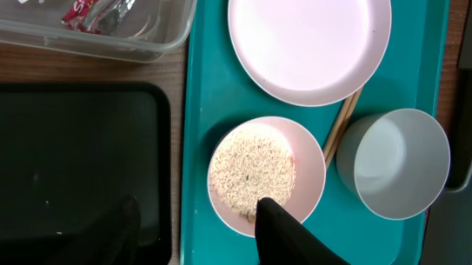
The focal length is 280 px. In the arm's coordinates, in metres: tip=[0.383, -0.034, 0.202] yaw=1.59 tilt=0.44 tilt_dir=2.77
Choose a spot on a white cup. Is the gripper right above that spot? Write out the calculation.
White cup: pixel (394, 156)
Where the gripper would land: (164, 131)
Error right in the picture ≈ 0.281 m
Error up in the picture ≈ -0.035 m
Picture right, in the arm's axes = (cos(yaw), sin(yaw)) = (cos(1.59), sin(1.59)) = (-0.019, 1.000)
Picture up, in the arm's axes = (-sin(yaw), cos(yaw)) = (-1.000, -0.019)
Move = error right · picture right + error up · picture up = 0.281 · (-0.019, 1.000) + (-0.035) · (-1.000, -0.019) = (0.030, 0.282) m
Target = tip + move = (0.383, -0.034) + (0.030, 0.282) = (0.413, 0.248) m
Distance to move = √(0.030² + 0.282²) = 0.284 m
Lined up (within 0.02 m)? 0.284 ≥ 0.02, so no
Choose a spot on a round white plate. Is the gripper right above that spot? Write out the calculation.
Round white plate: pixel (309, 14)
Where the gripper would land: (164, 131)
Error right in the picture ≈ 0.161 m
Error up in the picture ≈ 0.130 m
Picture right, in the arm's axes = (cos(yaw), sin(yaw)) = (cos(1.59), sin(1.59)) = (-0.019, 1.000)
Picture up, in the arm's axes = (-sin(yaw), cos(yaw)) = (-1.000, -0.019)
Move = error right · picture right + error up · picture up = 0.161 · (-0.019, 1.000) + 0.130 · (-1.000, -0.019) = (-0.133, 0.159) m
Target = tip + move = (0.383, -0.034) + (-0.133, 0.159) = (0.250, 0.125) m
Distance to move = √((-0.133)² + 0.159²) = 0.207 m
Lined up (within 0.02 m)? 0.207 ≥ 0.02, so no
